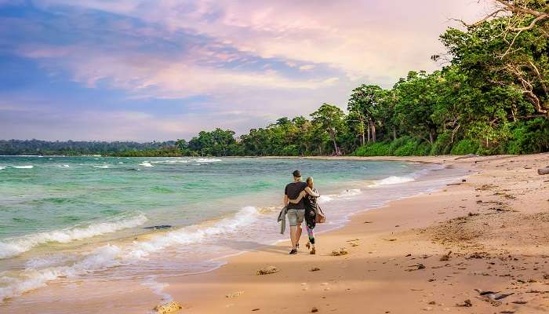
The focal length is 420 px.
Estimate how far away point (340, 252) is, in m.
8.379
